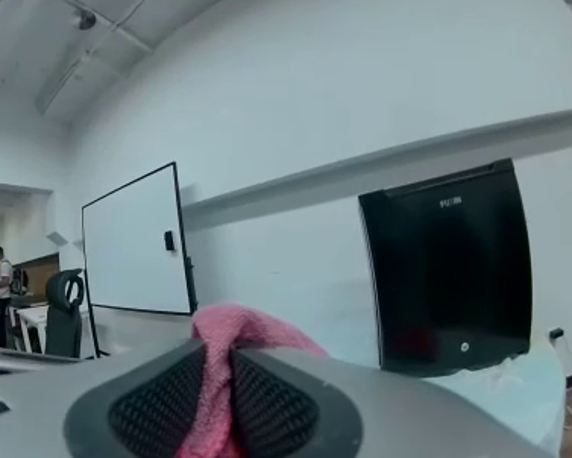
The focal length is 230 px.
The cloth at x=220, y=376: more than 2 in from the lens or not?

Yep

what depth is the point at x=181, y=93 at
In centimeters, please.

~134.6 cm

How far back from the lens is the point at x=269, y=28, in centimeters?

~116.9 cm

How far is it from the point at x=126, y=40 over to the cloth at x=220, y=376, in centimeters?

~243.9 cm

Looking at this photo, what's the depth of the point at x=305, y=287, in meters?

~1.231 m

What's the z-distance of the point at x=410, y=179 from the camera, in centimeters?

~109.6 cm

